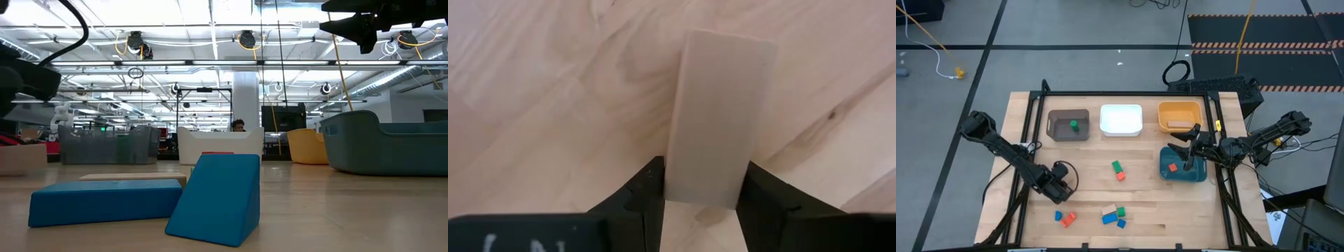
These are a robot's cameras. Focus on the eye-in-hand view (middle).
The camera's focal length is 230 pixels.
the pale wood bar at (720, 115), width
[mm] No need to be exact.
Roughly 31 mm.
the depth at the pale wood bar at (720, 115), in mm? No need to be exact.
Roughly 82 mm.
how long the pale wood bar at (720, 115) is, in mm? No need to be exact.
Roughly 63 mm.
